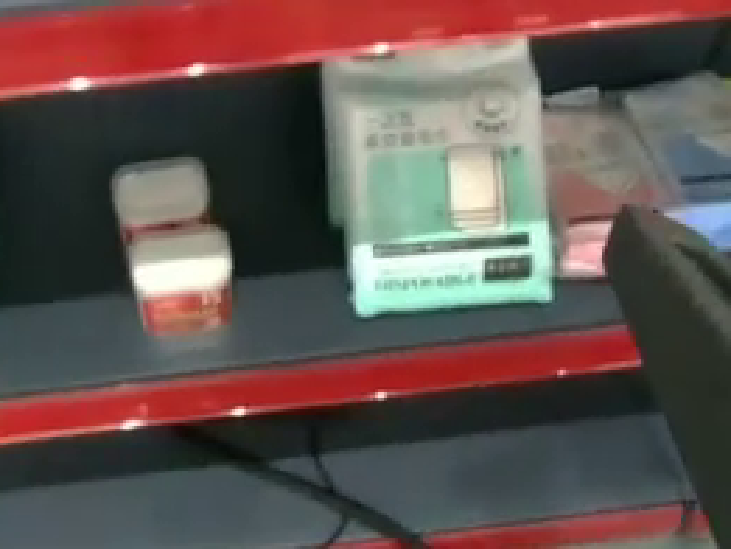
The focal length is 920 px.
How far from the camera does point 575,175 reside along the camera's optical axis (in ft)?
2.977

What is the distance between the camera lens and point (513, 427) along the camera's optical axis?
1201mm

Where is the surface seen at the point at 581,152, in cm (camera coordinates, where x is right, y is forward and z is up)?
(19.8, 92.2, 11.5)

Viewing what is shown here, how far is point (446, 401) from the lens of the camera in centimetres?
119.5

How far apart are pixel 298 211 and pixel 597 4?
16.34 inches

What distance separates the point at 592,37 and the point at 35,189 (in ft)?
1.834

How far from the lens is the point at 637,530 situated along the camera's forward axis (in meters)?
1.210

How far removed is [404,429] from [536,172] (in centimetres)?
44.1

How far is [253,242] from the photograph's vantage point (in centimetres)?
85.2

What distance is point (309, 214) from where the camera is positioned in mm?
876

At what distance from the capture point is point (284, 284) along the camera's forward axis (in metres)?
0.832

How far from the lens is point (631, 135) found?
93.7cm

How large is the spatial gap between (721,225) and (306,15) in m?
0.565

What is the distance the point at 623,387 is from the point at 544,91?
0.458 metres

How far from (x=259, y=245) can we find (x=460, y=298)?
18.7 centimetres

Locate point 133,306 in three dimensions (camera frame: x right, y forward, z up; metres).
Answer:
(-0.209, 0.797, -0.030)

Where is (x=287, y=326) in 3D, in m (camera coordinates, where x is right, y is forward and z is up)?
(-0.071, 0.808, -0.047)

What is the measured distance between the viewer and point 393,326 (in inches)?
32.27
